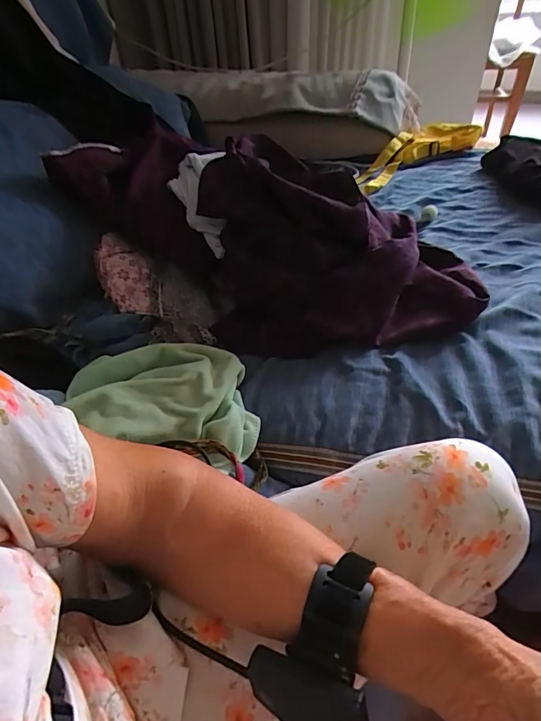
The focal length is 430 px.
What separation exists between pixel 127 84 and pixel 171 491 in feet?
2.891

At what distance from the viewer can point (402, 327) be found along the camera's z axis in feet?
1.829

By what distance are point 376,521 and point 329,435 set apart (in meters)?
0.162

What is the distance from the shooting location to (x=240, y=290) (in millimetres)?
595

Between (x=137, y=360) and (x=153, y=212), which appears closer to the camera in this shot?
(x=137, y=360)

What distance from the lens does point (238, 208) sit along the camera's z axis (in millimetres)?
558

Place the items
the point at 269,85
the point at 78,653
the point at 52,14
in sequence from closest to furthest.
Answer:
the point at 78,653
the point at 52,14
the point at 269,85

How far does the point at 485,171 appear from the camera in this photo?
0.887m

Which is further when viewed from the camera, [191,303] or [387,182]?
[387,182]

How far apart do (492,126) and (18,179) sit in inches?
98.87

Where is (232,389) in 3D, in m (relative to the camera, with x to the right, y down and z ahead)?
(-0.042, 0.033, 0.480)

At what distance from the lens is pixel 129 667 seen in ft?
0.931

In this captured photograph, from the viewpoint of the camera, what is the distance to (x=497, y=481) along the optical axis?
31.2cm

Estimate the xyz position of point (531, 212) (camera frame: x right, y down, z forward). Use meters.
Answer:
(0.472, -0.268, 0.770)

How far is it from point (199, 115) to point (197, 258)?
545 mm

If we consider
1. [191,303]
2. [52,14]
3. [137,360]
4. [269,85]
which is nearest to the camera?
[137,360]

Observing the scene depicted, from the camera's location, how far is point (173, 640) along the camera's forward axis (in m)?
0.292

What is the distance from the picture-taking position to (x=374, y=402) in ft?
1.607

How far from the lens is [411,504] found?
31.0 centimetres

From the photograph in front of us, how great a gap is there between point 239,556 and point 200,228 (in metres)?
0.460

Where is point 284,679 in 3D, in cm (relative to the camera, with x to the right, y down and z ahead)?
(0.8, 18.7, 24.9)

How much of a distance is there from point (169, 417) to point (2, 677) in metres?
0.291

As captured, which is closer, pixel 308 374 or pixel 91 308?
pixel 308 374
